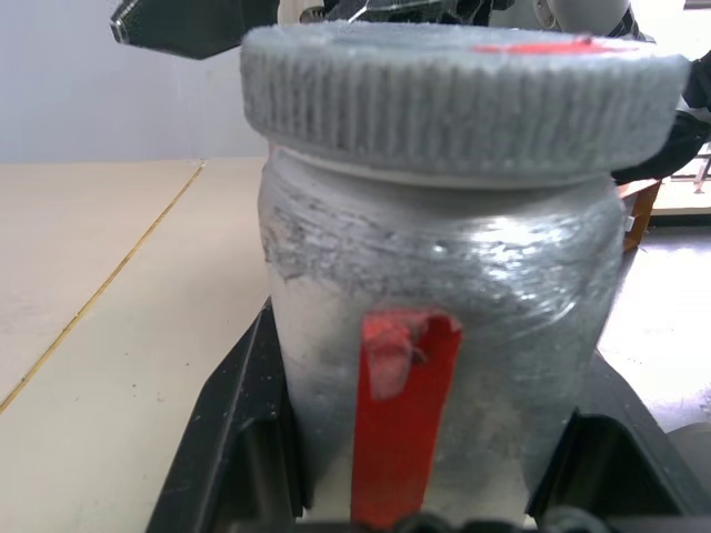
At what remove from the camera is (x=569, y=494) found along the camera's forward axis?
0.063 metres

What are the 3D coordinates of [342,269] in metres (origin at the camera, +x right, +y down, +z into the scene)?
(-0.002, 0.000, 0.054)

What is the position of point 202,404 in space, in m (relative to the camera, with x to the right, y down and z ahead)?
(-0.021, 0.019, 0.060)

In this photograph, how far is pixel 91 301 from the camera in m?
0.345

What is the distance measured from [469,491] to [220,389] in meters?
0.038

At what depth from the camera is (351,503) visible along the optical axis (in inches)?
2.40

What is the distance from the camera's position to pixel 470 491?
60 millimetres

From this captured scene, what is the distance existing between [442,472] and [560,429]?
17 millimetres

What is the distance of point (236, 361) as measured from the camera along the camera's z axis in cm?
6.7

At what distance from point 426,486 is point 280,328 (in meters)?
0.029

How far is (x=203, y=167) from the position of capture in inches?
23.62

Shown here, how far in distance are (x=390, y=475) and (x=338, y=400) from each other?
0.043 ft

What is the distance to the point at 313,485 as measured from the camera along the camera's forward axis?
6.5 centimetres

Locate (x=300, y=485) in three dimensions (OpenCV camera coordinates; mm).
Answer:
(-9, 34, 67)

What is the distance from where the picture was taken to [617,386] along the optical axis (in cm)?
6.3

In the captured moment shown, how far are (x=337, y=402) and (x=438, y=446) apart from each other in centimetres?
1.4

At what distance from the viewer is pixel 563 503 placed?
0.064 m
